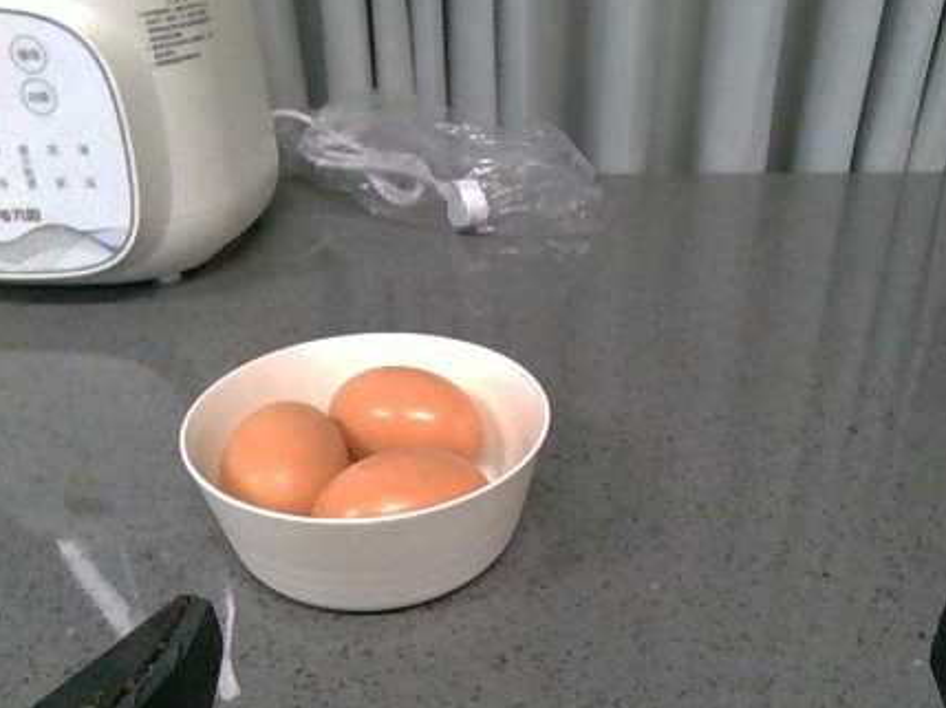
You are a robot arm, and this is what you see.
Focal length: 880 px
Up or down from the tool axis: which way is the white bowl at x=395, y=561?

For pointing at the white bowl at x=395, y=561, the required vertical shift in the gripper's own frame is down.

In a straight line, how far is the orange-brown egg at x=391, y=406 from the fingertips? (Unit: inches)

It measures 8.2 in.

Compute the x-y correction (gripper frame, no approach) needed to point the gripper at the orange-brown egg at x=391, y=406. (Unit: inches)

It's 1.7 in left and 3.0 in down in the gripper's frame.

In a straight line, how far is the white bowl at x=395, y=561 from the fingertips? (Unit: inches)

It measures 6.0 in.

